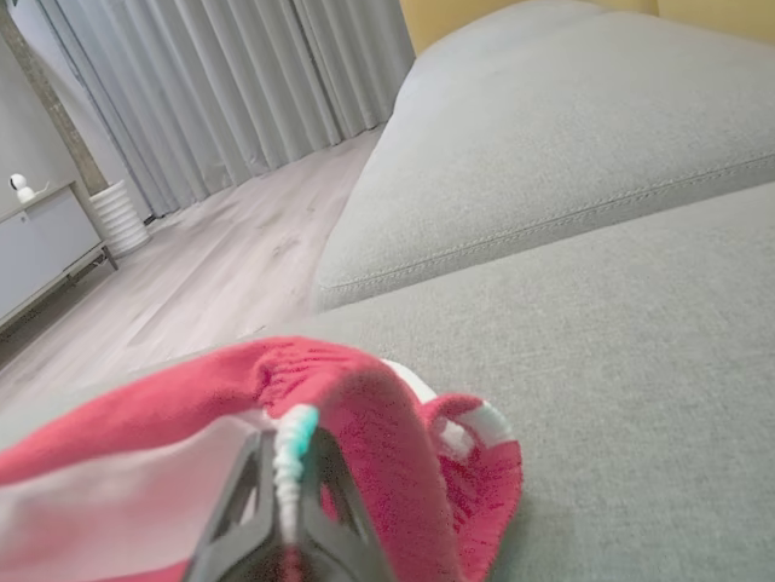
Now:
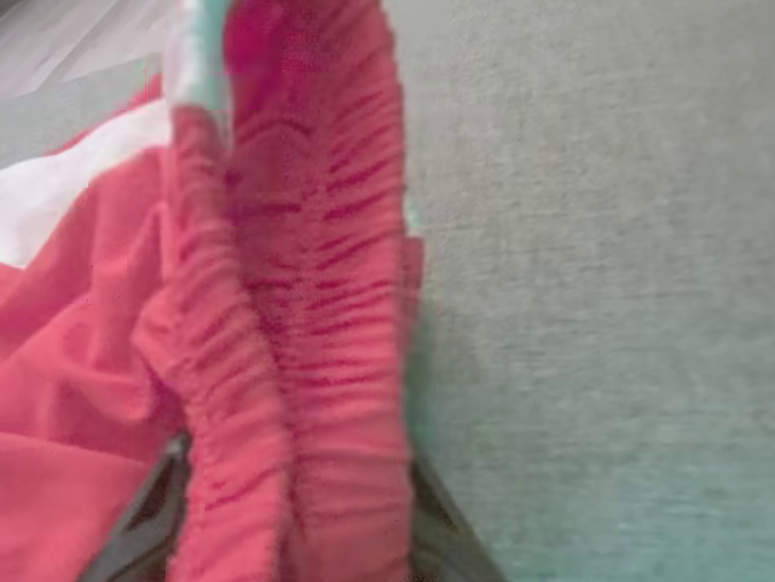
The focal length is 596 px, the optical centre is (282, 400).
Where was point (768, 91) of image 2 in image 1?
[597, 359]
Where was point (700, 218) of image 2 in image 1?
[560, 422]
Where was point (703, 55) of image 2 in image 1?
[570, 341]
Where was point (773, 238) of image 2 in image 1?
[590, 429]
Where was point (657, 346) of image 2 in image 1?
[539, 479]
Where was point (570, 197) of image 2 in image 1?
[503, 416]
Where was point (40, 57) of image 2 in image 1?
[133, 313]
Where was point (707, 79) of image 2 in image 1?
[570, 354]
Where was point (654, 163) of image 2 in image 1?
[542, 398]
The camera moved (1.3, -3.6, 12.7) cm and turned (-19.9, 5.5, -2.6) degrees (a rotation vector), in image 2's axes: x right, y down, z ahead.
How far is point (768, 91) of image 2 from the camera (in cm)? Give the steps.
In image 1: (597, 359)
Lens distortion: too large to triangulate
Depth by eye ~ 12.1 cm
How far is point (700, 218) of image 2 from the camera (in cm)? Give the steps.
In image 1: (560, 422)
Lens distortion: small
With the camera's turn undone = (560, 422) rotated by (19.9, -5.5, 2.6) degrees = (507, 224)
Parallax in x = 507 - 700 = -193 px
Pixels from centre = 507 - 282 = 225 px
Depth = (focal length * move right - pixels from centre * move ahead) / parallax = (596 * 1.3 - 225 * 12.7) / (-193) = (774.8 - 2857.5) / (-193) = -2082.7 / (-193) = 10.8 cm
